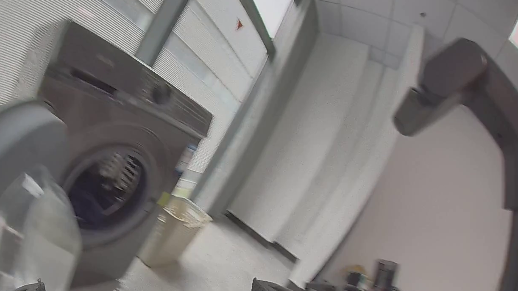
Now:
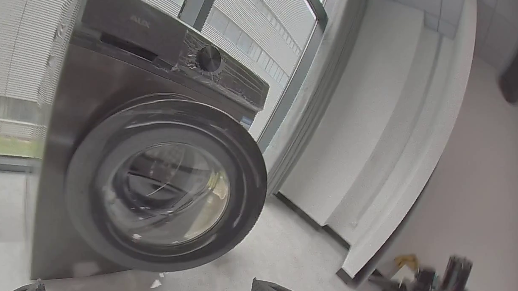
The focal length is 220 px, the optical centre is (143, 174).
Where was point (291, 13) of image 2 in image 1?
[245, 45]
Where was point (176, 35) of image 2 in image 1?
[135, 73]
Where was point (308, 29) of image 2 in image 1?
[260, 59]
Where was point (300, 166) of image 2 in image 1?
[248, 187]
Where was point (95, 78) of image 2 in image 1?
[62, 107]
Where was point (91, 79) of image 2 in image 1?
[58, 107]
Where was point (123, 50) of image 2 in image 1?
[89, 84]
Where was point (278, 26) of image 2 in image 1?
[231, 59]
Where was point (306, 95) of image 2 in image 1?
[253, 122]
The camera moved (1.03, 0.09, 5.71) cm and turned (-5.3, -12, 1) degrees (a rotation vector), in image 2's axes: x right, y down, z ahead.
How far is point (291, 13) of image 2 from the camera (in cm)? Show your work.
Match in image 1: (245, 45)
Lens distortion: too large to triangulate
Depth ≈ 135.0 cm
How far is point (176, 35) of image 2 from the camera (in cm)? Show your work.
Match in image 1: (135, 73)
Lens distortion: too large to triangulate
Depth ≈ 39.7 cm
